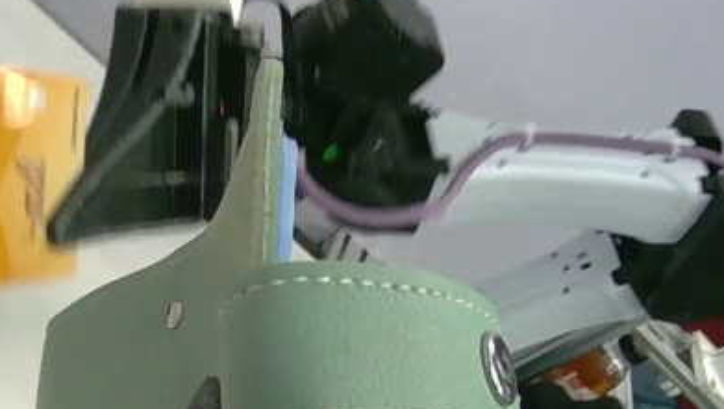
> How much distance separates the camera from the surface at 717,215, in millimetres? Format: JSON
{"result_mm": 524}
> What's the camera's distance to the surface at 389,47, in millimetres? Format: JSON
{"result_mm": 416}
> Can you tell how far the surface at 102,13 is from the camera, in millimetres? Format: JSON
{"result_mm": 918}
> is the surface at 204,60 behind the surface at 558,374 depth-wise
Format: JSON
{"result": false}
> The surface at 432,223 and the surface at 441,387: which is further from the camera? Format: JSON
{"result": "surface at 432,223"}
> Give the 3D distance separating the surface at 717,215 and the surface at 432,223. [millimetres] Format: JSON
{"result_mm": 177}
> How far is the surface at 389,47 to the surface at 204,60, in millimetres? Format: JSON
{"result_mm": 98}
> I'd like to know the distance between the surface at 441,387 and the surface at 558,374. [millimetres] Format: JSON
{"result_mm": 994}
